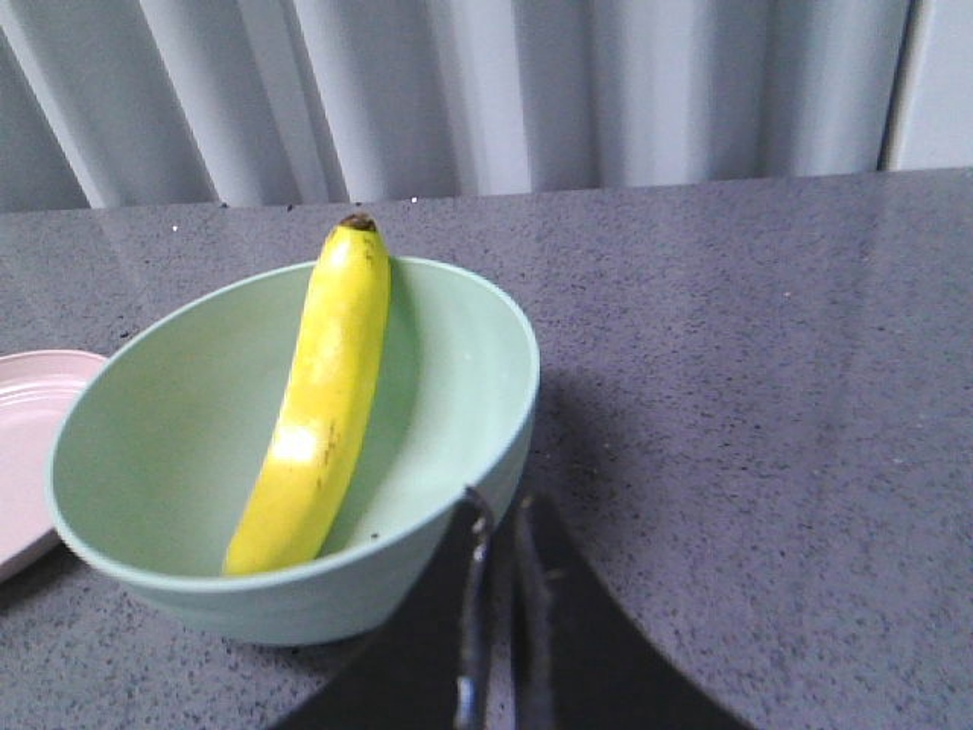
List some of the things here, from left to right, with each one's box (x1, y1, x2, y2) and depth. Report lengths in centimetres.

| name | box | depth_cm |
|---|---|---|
| pink plate | [0, 350, 105, 582] | 47.6 |
| light green bowl | [47, 259, 540, 645] | 33.2 |
| yellow banana | [223, 214, 391, 575] | 32.3 |

